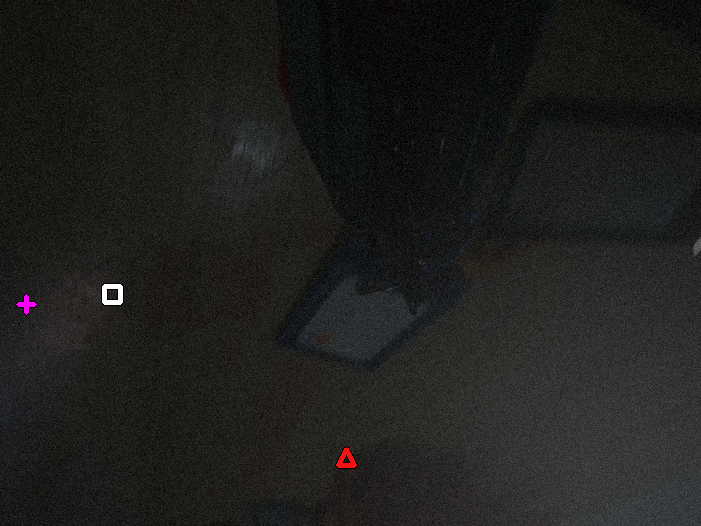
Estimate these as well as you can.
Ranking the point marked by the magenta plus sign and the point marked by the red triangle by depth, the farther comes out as the point marked by the red triangle.
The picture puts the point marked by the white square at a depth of 231 mm.
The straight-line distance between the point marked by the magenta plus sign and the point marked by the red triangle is 280 mm.
